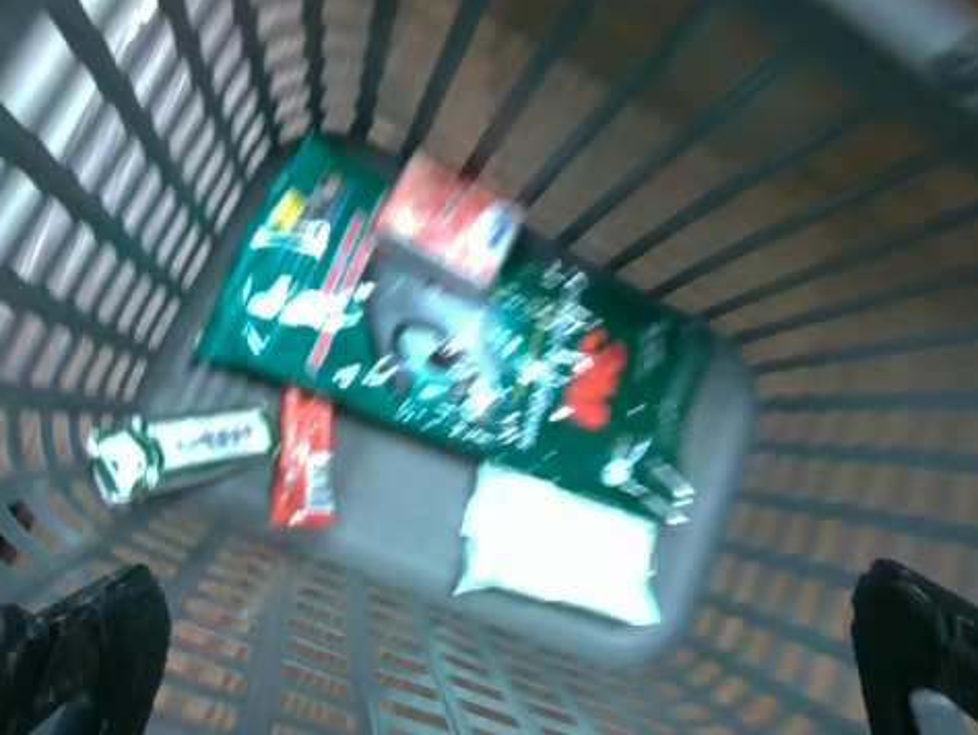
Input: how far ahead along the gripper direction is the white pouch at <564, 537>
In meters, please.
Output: Looks like 0.251 m.
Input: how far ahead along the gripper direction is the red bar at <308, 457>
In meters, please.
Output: Looks like 0.236 m.
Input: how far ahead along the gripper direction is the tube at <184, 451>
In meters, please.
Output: Looks like 0.195 m.
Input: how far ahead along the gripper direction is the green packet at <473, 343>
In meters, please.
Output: Looks like 0.294 m.
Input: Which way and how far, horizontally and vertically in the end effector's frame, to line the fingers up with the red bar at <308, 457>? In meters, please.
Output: The in-plane displacement from the gripper axis to the red bar at <308, 457> amounts to 0.113 m left and 0.135 m down.
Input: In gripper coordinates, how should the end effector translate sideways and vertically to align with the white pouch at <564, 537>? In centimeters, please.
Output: The gripper should go 3.0 cm right and 20.3 cm down.
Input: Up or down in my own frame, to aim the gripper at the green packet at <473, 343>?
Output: The gripper should go down.
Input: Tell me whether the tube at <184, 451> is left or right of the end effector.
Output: Left!
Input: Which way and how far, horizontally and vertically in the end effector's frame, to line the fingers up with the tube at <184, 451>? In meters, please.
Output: In the gripper's own frame, pointing the fingers straight at the tube at <184, 451> calls for a shift of 0.157 m left and 0.104 m down.
